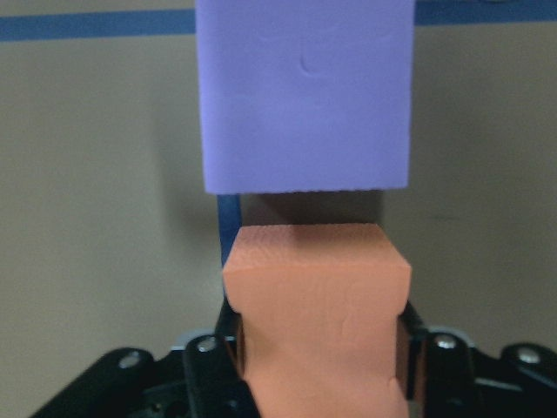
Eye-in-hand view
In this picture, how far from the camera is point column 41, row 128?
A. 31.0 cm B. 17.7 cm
B.
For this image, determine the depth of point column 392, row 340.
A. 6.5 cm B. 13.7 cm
B.
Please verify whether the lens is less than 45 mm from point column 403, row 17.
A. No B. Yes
A.
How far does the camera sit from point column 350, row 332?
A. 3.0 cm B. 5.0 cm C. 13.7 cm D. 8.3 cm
C.
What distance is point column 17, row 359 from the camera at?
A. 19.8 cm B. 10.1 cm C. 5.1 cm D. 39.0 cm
A.
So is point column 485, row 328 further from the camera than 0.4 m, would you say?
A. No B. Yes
A.
